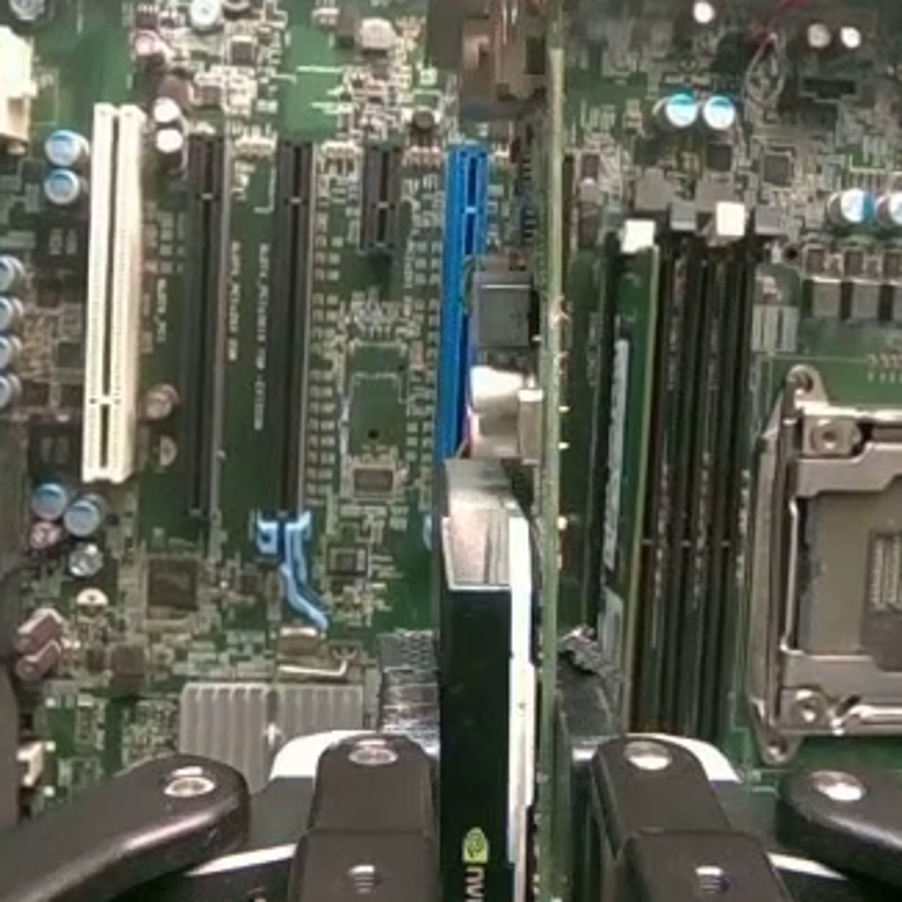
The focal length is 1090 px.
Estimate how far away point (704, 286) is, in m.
0.267
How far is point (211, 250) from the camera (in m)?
0.258
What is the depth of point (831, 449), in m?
0.271
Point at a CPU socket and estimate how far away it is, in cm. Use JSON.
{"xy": [895, 551], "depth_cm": 27.8}
